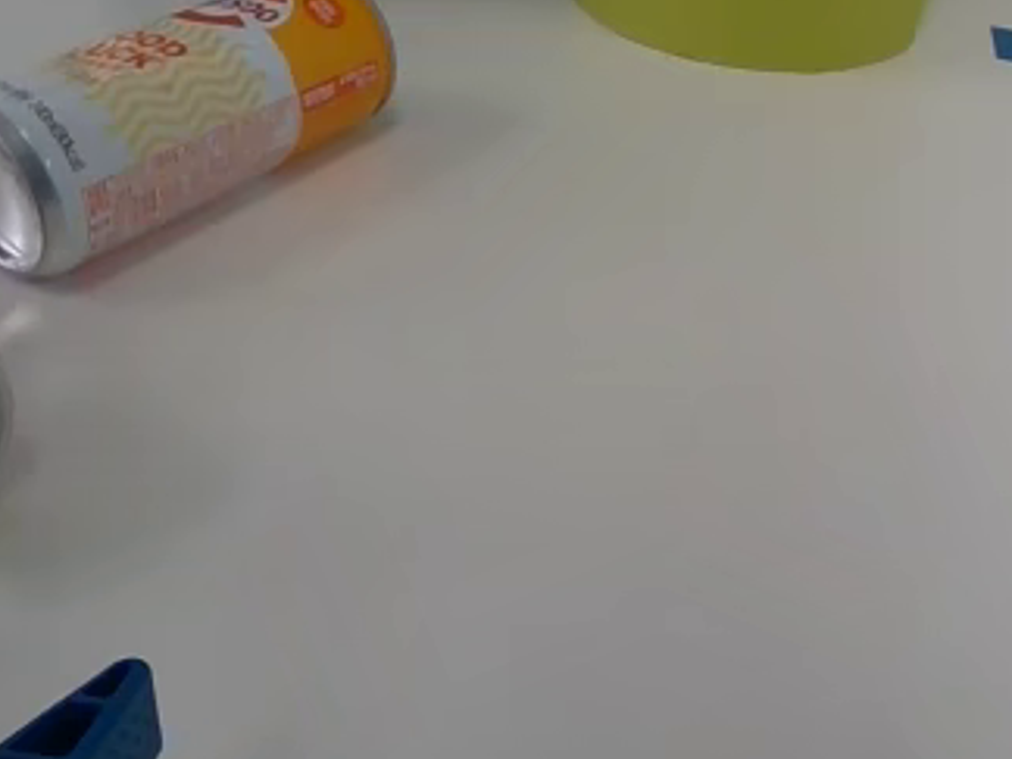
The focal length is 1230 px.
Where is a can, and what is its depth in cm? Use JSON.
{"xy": [67, 160], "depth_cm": 30.9}
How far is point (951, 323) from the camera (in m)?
0.362
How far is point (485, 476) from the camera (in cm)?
29.0
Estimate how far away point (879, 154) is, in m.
0.444
